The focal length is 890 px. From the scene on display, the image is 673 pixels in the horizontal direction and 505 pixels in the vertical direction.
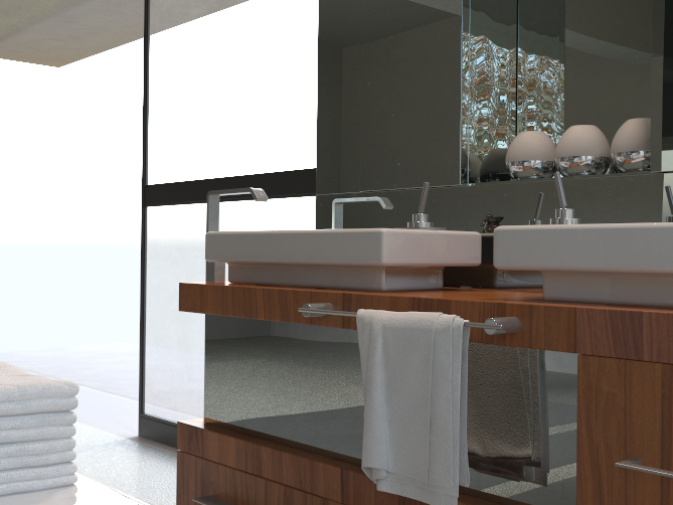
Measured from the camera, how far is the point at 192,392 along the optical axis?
29.4 feet

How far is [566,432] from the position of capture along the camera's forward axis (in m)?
1.64

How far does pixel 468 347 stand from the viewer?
71.8 inches

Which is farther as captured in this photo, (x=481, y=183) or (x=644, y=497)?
(x=481, y=183)

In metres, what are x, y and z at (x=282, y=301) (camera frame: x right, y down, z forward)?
(-0.13, 0.12, 2.21)

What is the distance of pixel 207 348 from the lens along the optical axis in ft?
8.38

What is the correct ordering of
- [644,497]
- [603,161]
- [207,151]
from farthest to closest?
[207,151] > [603,161] > [644,497]

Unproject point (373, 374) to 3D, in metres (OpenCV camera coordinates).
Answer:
(0.08, 0.25, 1.81)

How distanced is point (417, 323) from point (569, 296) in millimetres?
296

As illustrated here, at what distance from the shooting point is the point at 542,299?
184cm

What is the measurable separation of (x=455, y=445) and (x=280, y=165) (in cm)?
396

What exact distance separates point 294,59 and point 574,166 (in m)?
3.56

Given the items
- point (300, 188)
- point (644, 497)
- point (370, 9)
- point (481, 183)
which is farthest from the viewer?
point (300, 188)

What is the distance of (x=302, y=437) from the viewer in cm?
222

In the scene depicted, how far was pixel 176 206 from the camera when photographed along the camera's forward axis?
20.2ft

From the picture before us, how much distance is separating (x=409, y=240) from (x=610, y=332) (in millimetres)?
657

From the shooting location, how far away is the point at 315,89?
5.38 metres

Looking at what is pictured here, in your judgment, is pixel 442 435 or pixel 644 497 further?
pixel 442 435

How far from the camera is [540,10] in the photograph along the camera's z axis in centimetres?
246

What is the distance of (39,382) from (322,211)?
5.86ft

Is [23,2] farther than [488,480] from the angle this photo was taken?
Yes

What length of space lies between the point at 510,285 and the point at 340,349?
477mm

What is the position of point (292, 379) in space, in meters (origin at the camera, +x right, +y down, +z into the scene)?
(-0.11, 0.32, 2.26)
